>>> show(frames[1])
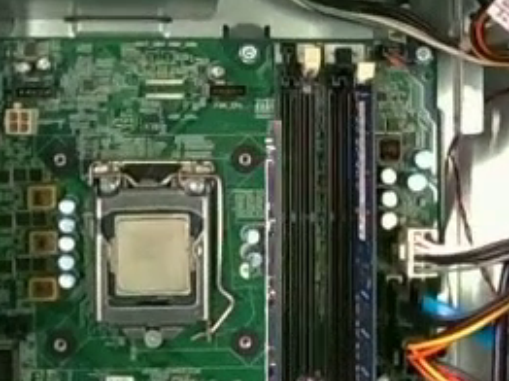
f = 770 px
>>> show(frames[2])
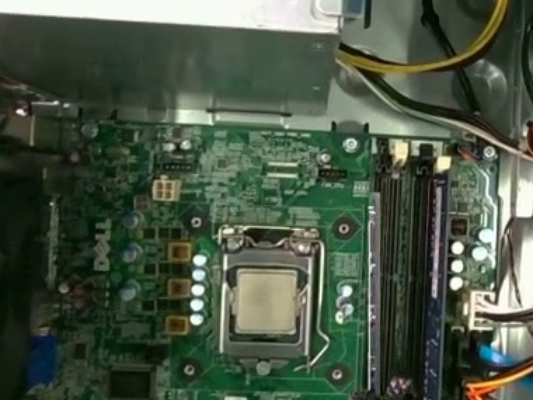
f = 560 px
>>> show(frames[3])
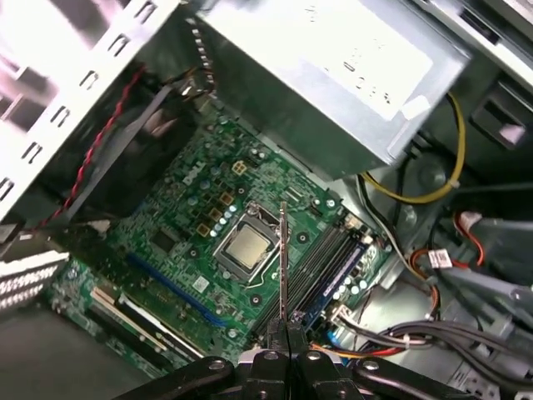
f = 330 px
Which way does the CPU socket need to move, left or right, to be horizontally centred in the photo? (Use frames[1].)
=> Right
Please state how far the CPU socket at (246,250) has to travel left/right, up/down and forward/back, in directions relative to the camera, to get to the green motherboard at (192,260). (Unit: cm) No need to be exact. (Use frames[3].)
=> Left 5 cm, down 1 cm and forward 0 cm
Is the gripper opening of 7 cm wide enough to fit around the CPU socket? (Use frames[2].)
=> Yes
